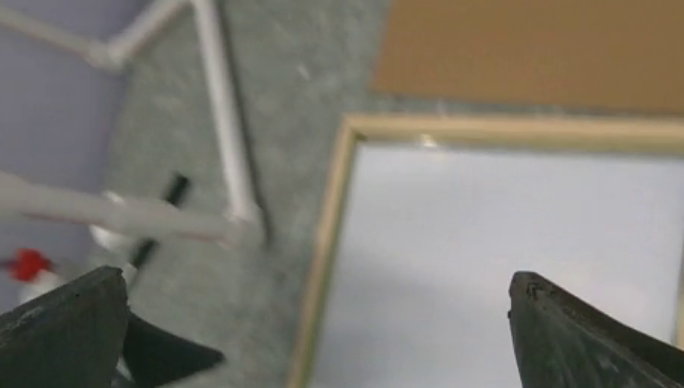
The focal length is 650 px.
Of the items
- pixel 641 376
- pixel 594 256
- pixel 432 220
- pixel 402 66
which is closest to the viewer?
pixel 641 376

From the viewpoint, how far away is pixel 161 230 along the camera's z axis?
580 mm

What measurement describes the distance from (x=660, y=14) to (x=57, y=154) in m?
0.735

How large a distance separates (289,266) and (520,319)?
540 mm

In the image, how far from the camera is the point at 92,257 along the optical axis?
0.879 m

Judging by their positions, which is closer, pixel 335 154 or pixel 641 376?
pixel 641 376

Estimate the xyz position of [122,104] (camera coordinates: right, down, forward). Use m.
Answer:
(-0.306, -0.125, 0.907)

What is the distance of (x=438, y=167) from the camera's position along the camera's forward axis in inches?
23.13

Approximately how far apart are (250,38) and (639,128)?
0.468 metres

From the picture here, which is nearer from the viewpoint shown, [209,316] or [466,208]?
[466,208]

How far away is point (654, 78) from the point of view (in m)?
0.493

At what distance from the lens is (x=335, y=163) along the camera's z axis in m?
0.637

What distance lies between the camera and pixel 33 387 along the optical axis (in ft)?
0.339

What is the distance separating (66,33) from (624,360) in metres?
0.907

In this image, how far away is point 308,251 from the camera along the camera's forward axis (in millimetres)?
658

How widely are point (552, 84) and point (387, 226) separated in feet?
0.625

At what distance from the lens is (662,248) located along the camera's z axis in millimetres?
466

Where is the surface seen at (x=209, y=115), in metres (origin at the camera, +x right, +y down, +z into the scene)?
(-0.161, -0.096, 0.794)

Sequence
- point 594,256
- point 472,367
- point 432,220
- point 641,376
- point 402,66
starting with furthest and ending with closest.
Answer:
1. point 402,66
2. point 432,220
3. point 472,367
4. point 594,256
5. point 641,376

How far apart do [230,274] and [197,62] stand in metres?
0.286

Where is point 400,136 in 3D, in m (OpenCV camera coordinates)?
(0.055, -0.054, 0.610)

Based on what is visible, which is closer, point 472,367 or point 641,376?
point 641,376

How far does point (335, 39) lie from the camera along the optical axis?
700mm
